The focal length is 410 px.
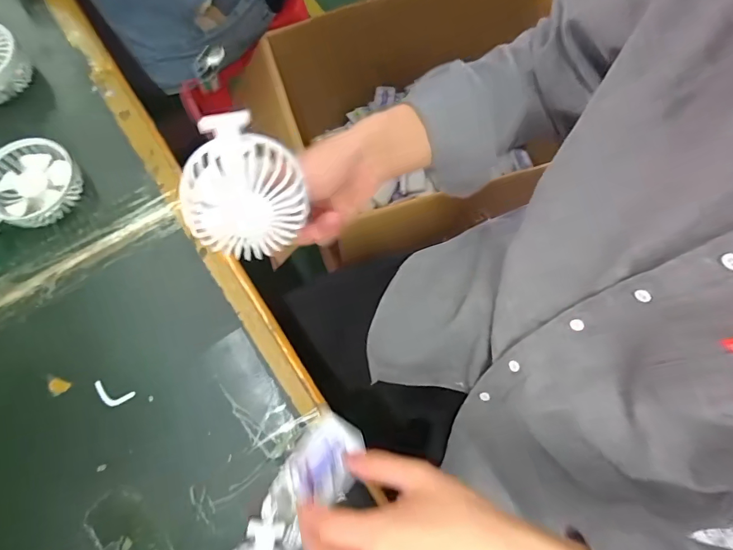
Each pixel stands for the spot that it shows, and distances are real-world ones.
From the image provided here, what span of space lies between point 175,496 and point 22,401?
16.6 cm

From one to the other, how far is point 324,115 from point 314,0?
2.276 ft

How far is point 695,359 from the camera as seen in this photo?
0.301 meters

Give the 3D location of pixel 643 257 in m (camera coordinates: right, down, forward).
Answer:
(0.197, -0.013, 0.312)

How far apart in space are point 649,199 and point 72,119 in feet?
1.851

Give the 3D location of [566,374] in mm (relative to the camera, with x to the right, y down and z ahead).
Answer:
(182, 91, 394)

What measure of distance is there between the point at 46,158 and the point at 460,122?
0.417 meters

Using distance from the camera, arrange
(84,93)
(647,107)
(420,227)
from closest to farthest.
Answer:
(647,107)
(84,93)
(420,227)

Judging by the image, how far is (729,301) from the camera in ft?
0.893

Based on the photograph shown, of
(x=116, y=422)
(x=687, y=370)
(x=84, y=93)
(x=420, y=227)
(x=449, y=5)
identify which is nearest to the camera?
(x=687, y=370)

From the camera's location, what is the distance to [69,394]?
35.9cm

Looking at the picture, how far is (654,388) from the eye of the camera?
33.6 centimetres

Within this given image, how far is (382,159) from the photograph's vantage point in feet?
1.131

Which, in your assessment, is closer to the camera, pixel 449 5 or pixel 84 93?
pixel 84 93

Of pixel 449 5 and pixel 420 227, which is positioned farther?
pixel 449 5

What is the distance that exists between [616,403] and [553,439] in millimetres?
74

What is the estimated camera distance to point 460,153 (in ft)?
1.292

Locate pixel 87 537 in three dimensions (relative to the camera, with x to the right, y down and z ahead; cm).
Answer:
(-23.4, 21.9, 32.9)

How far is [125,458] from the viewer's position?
35.0 centimetres

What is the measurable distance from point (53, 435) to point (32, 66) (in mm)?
414

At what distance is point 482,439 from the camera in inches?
18.82

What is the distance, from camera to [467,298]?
0.463m

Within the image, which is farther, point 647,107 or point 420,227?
point 420,227
